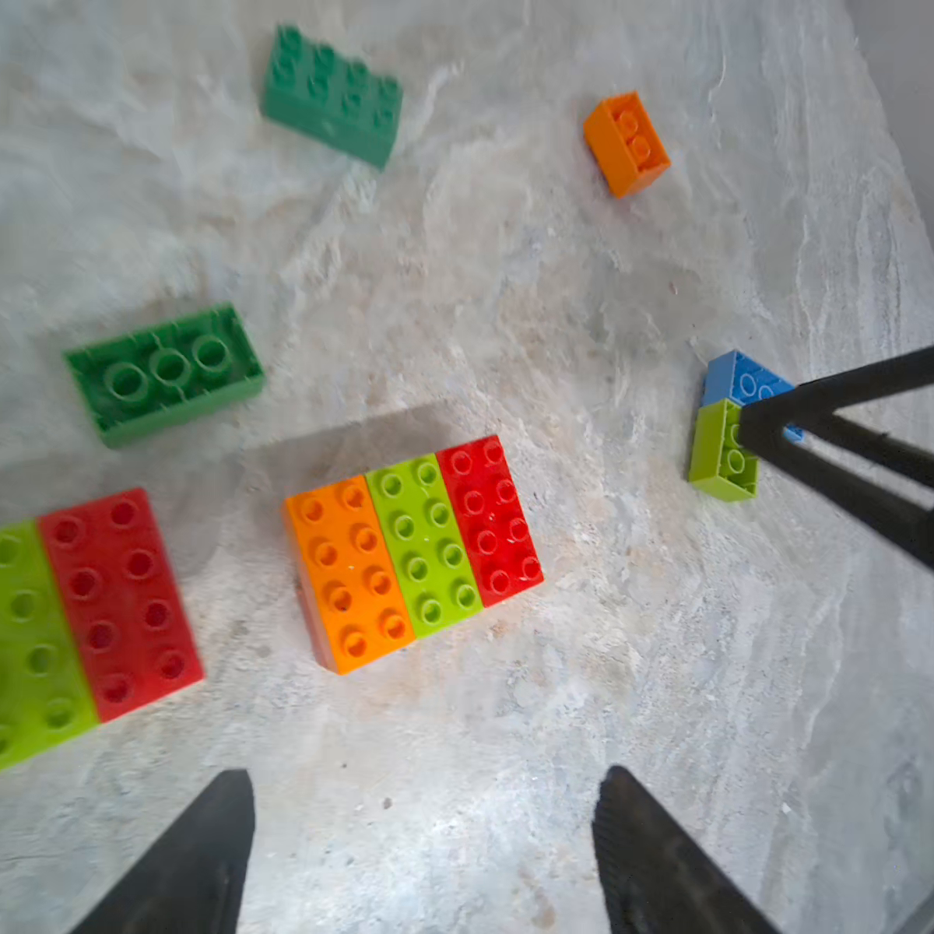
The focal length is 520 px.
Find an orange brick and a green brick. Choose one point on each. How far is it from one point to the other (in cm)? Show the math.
Orange brick: at (626, 141), depth ≈ 31.5 cm
Green brick: at (164, 372), depth ≈ 20.2 cm
Offset across the image ≈ 27.0 cm
Depth offset = 31.5 − 20.2 = 11.3 cm
Total distance = √(offset across the image² + depth offset²) = √(27.0² + 11.3²) = 29.3 cm
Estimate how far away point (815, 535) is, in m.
0.342
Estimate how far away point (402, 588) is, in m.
0.198
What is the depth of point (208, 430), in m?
0.218
